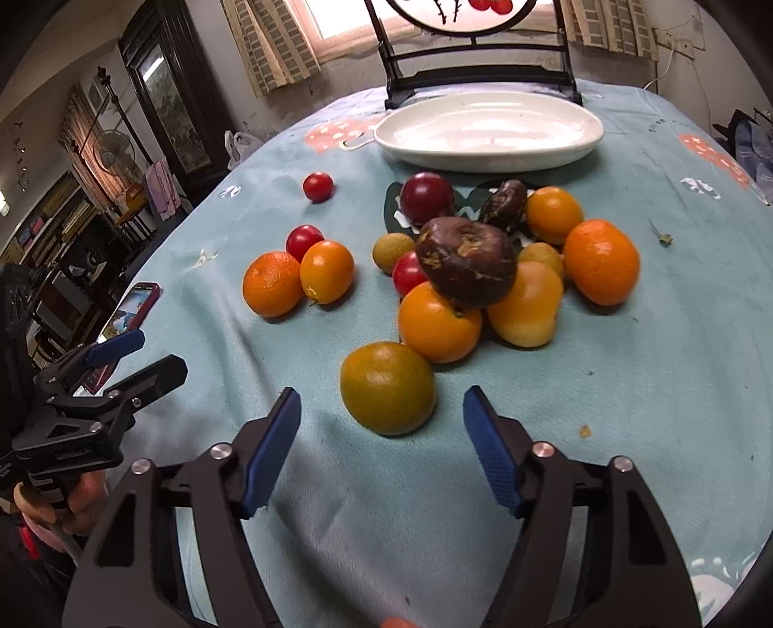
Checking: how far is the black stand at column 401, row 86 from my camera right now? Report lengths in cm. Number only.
46.0
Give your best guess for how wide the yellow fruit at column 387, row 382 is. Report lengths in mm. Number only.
38
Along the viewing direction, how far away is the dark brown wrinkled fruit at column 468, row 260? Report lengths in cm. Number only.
10.1
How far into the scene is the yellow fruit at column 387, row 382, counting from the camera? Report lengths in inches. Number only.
4.3
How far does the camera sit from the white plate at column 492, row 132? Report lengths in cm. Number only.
27.8
